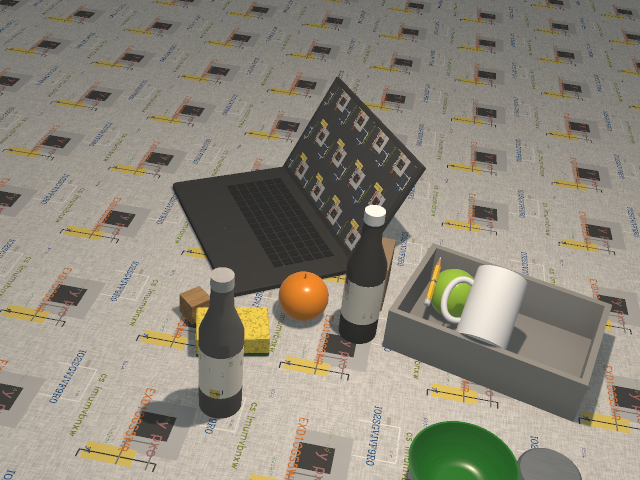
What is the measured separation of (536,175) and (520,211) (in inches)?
6.20

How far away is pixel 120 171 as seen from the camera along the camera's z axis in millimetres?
1591

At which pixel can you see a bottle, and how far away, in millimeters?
[221, 350], 1033 millimeters

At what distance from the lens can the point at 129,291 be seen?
4.286 ft

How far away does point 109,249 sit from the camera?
1390mm

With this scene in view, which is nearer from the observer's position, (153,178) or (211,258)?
(211,258)

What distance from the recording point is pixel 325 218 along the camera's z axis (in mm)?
1484

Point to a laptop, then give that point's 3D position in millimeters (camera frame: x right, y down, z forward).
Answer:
[303, 198], at (-32, -80, 1548)

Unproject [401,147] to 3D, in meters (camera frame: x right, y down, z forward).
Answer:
(0.138, -0.157, 1.366)

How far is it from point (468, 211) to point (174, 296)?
613mm

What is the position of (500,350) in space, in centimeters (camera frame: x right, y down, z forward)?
(26.0, 15.9, 115.9)

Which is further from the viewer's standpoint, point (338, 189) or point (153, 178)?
point (153, 178)

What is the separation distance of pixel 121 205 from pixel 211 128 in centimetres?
34.4

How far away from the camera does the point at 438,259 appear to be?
135.8 centimetres

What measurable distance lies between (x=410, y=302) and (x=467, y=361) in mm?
149

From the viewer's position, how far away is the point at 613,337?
1.317m

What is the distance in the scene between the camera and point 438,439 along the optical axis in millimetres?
1079

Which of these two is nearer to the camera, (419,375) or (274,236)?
(419,375)

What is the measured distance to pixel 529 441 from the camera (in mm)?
1124
